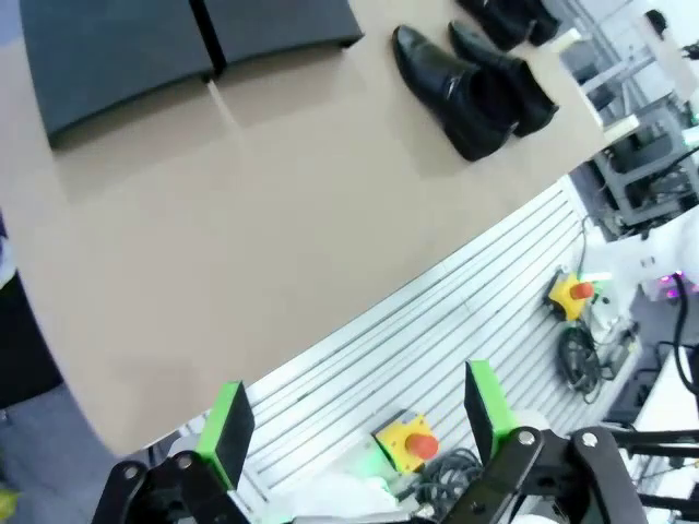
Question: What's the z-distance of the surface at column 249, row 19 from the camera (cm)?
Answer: 42.9 centimeters

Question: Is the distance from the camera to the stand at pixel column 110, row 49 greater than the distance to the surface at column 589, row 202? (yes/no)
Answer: No

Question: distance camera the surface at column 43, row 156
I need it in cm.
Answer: 36.5 centimeters

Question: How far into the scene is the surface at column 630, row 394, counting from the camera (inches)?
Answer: 80.3 inches

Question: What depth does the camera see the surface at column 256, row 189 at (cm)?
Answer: 46.9 centimeters

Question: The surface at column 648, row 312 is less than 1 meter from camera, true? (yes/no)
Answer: No

